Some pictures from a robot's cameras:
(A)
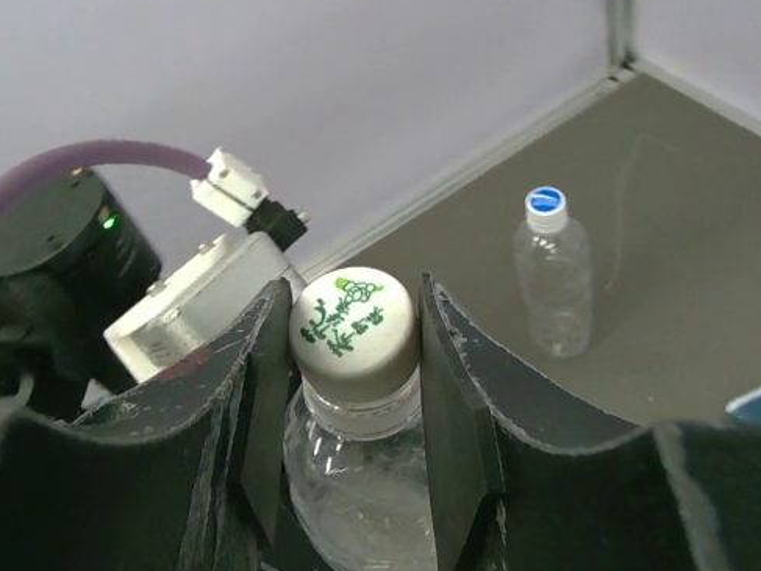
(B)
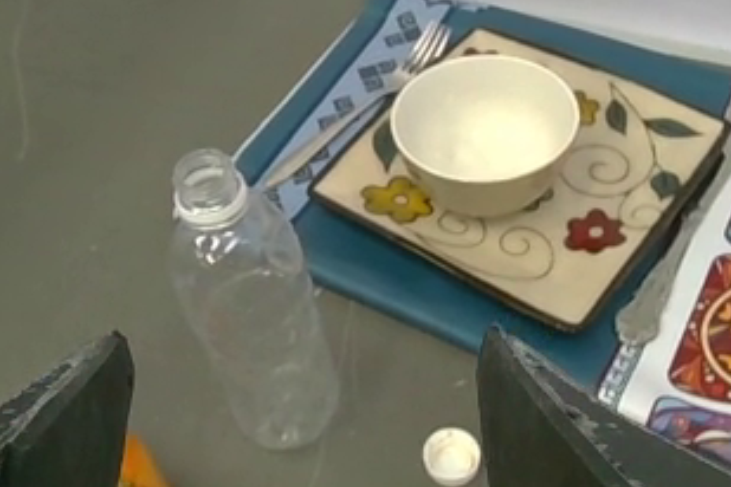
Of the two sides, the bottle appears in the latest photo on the left.
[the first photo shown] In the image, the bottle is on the right.
